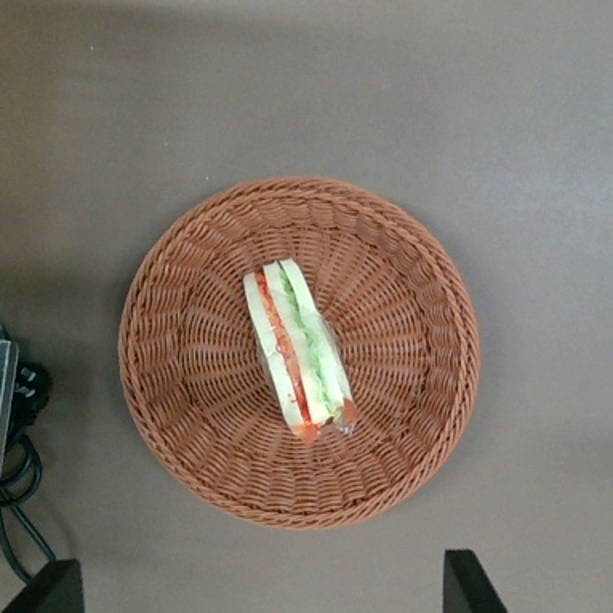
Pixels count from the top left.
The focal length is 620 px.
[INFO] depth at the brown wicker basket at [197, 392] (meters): 0.552
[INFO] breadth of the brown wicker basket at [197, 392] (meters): 0.288
